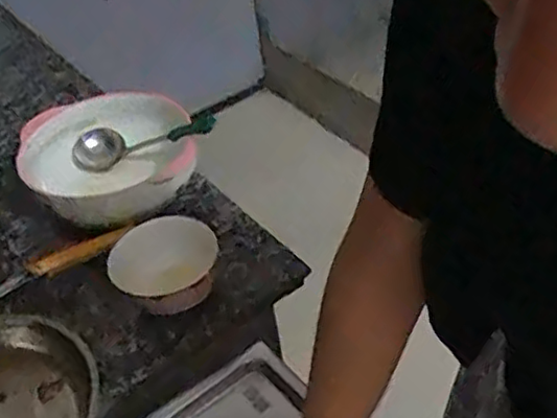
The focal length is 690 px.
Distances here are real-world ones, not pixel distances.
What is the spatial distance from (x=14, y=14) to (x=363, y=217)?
1.61 m

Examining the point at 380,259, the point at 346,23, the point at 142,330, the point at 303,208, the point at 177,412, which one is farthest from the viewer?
the point at 303,208

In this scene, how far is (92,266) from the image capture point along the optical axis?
751 mm

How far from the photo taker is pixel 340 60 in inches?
75.26

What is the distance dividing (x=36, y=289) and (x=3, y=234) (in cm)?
13.6

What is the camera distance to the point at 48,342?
61.8 cm

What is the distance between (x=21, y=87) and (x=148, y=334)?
55.8 cm

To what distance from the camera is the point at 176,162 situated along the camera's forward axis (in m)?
0.78

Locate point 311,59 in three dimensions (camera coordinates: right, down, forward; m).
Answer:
(0.094, -0.421, 1.929)

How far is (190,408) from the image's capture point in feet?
2.10

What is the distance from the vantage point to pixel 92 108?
2.903 ft

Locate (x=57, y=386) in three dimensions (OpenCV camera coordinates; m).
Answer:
(-0.210, 0.169, 0.664)

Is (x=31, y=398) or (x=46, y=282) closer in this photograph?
(x=31, y=398)

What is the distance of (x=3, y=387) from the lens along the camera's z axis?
663 millimetres

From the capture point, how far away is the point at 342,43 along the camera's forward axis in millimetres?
1943

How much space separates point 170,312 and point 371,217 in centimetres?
32.0

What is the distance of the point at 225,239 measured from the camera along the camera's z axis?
0.78m

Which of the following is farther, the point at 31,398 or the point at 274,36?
the point at 274,36

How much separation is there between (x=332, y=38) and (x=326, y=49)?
0.227 feet

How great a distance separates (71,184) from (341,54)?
1.21m

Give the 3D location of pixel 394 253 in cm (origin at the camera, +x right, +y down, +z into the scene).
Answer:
(7.5, 2.9, 44.4)

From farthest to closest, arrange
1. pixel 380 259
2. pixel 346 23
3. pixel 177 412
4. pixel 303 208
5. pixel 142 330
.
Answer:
pixel 303 208 → pixel 346 23 → pixel 142 330 → pixel 177 412 → pixel 380 259

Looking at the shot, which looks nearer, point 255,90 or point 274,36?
point 274,36
